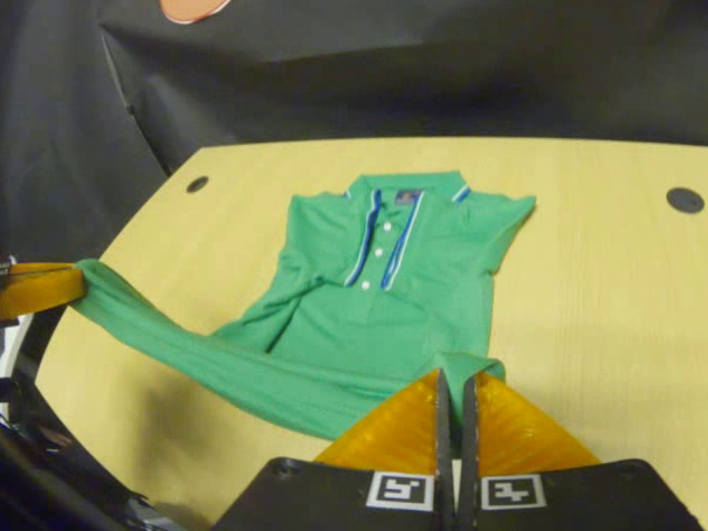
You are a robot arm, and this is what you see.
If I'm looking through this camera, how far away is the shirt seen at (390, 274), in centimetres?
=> 41.3
